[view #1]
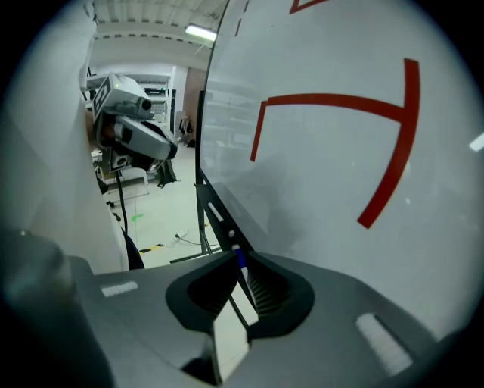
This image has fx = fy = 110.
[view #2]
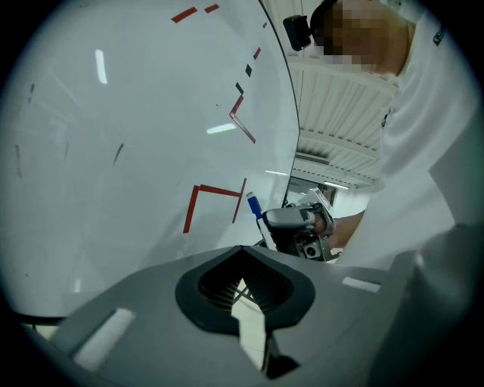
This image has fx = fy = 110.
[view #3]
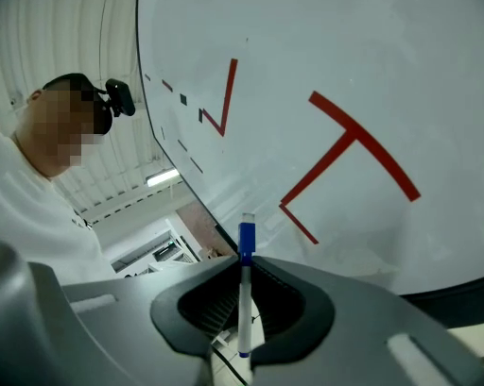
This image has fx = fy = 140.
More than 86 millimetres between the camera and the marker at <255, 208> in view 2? yes
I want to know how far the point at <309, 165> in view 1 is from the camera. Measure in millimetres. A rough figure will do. About 90 millimetres.
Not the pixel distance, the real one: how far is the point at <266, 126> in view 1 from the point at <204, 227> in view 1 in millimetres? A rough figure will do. I get 674 millimetres.
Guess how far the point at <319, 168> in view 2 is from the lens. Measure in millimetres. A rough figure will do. Depth: 3356 millimetres.
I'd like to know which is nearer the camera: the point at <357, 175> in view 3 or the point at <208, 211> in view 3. That would be the point at <357, 175> in view 3.
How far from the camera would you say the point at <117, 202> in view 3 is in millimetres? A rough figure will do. The point at <117, 202> in view 3 sits about 2142 millimetres away.
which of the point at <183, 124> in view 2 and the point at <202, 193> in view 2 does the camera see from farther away My answer is the point at <202, 193> in view 2.
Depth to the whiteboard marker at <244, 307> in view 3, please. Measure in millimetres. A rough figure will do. About 102 millimetres.
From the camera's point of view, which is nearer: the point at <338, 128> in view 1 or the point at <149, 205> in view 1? That would be the point at <338, 128> in view 1.
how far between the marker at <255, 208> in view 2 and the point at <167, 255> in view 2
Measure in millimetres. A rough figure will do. Straight line: 155 millimetres.
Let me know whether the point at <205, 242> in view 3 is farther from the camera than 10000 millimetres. no
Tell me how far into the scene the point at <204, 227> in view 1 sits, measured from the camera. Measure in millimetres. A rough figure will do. Roughly 669 millimetres from the viewpoint.
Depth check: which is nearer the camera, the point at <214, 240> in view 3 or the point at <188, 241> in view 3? Should be the point at <214, 240> in view 3.
